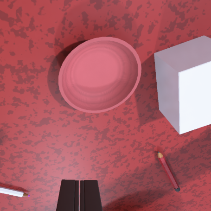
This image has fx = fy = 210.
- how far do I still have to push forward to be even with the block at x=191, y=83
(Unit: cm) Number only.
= 8.9
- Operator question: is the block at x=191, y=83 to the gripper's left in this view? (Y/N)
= N
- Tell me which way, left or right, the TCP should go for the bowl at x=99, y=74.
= right
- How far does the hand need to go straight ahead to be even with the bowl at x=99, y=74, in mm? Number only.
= 115
